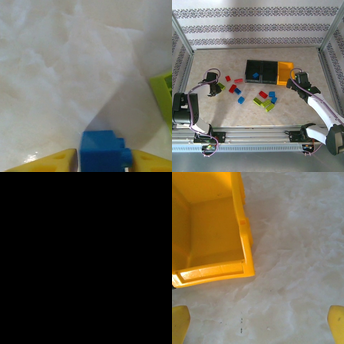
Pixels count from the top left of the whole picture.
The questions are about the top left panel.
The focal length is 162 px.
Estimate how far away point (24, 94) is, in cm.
9.8
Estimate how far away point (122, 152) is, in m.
0.076
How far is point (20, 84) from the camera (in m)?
0.098
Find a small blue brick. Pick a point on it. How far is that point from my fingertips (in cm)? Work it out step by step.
Where the fingertips would meet: pixel (103, 157), depth ≈ 9.4 cm
Small blue brick: pixel (102, 162), depth ≈ 7.3 cm
Ahead = object depth - fingertip depth = 7.3 - 9.4 = -2.1 cm
Right of the fingertips ≈ 0.0 cm
Down from the fingertips ≈ -0.5 cm
Straight-line distance = √(ahead² + right² + down²) = √((-2.1)² + 0.0² + (-0.5)²) = 2.2 cm
